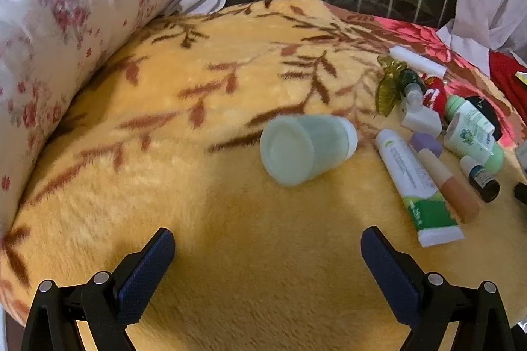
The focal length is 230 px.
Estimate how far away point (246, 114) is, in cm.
21.6
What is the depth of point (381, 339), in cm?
8.5
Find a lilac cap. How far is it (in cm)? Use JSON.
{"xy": [426, 142], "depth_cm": 19.3}
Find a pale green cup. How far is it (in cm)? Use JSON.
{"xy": [306, 149], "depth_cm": 12.8}
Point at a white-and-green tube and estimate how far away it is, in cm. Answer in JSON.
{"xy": [416, 186], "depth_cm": 13.3}
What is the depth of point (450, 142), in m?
0.204
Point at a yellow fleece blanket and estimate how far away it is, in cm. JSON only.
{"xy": [199, 209], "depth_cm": 13.0}
